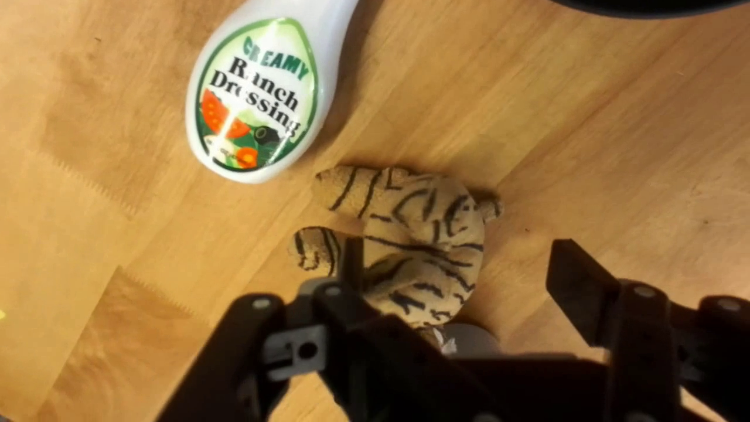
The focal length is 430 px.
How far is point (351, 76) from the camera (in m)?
0.220
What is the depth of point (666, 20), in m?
0.194
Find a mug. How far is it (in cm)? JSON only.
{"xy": [471, 340], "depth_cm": 25.8}
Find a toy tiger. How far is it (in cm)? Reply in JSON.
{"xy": [425, 228], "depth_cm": 19.1}
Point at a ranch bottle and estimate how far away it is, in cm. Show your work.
Position in the image: (258, 97)
Opposite edges: (195, 64), (332, 100)
Size in the image = √((332 − 195)² + (100 − 64)²) = 142 px
Actual size ≈ 6.1 cm
Depth = focal length × actual size / size in the image = 430 × 6.1 / 142 = 18.5 cm
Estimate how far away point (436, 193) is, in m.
0.198
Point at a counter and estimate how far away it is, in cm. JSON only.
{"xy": [615, 164], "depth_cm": 22.5}
